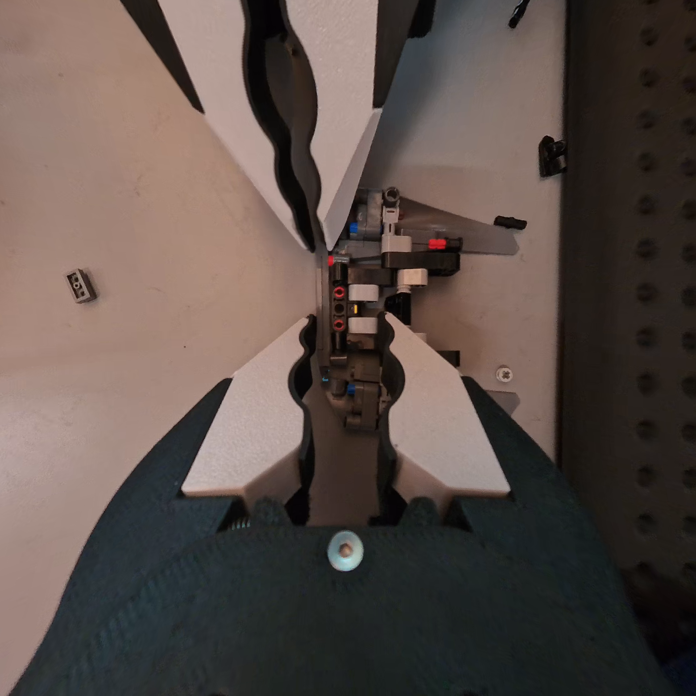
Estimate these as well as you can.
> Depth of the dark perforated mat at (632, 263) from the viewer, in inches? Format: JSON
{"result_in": 5.6}
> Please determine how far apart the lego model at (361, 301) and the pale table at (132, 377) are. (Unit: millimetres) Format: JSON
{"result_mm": 126}
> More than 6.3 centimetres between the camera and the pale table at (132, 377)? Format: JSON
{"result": true}
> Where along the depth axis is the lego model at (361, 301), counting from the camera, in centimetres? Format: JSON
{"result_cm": 14.5}
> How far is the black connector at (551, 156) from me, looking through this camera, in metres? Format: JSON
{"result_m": 0.159}
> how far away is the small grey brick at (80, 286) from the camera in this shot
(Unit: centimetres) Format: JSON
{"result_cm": 14.9}
